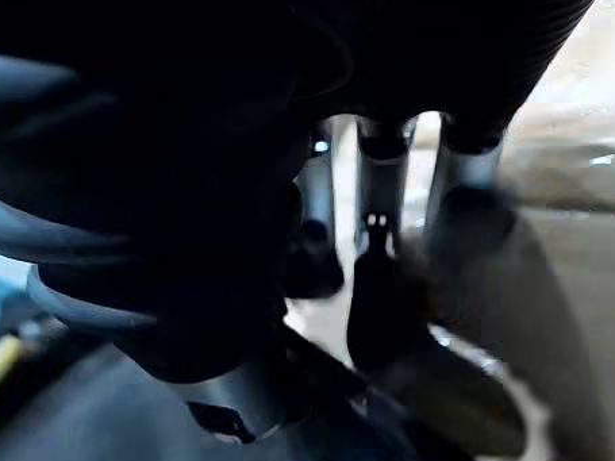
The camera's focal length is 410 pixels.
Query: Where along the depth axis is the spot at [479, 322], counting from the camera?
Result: 9.5 centimetres
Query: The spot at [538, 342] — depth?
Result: 8.5 centimetres
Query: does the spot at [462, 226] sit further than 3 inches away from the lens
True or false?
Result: true
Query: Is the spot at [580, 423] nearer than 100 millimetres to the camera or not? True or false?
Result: true
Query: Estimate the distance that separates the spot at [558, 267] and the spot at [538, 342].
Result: 1.9 centimetres
